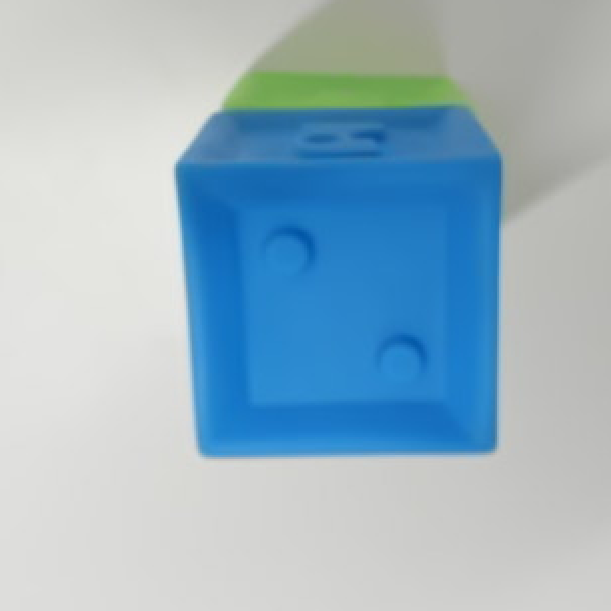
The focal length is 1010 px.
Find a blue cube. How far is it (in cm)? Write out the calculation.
Location: (341, 229)
Endpoints: (188, 283), (497, 278)
Size in pixels = √((497 − 188)² + (283 − 278)²) = 309 px
Actual size ≈ 5.2 cm
Depth = focal length × actual size / size in pixels = 1010 × 5.2 / 309 = 17.0 cm
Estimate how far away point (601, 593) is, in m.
0.311
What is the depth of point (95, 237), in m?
0.280
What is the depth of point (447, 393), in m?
0.181
